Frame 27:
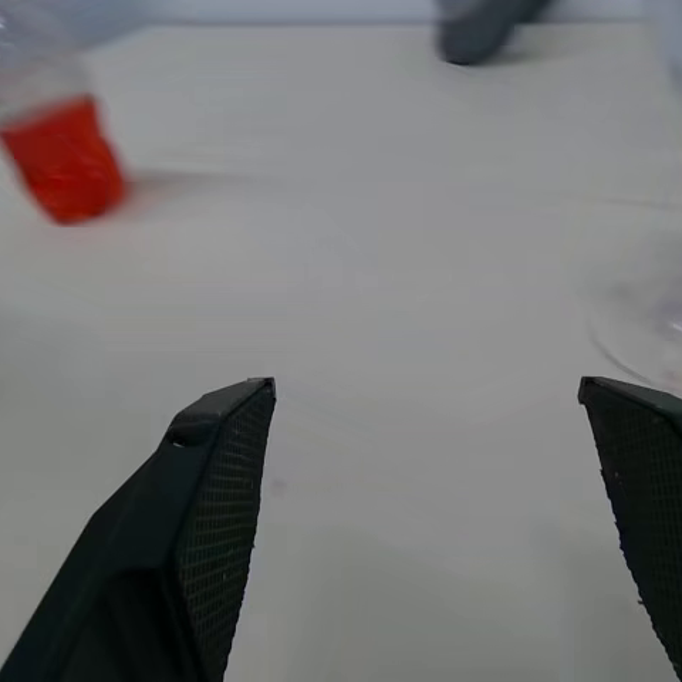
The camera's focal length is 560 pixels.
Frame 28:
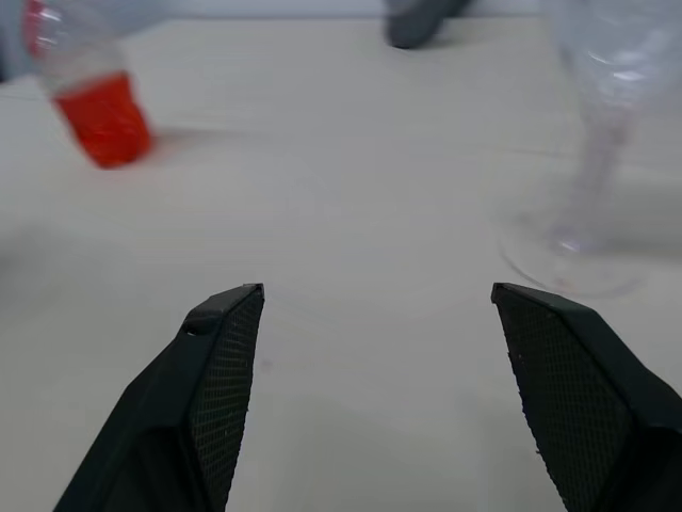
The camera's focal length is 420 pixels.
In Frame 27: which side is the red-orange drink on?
Left.
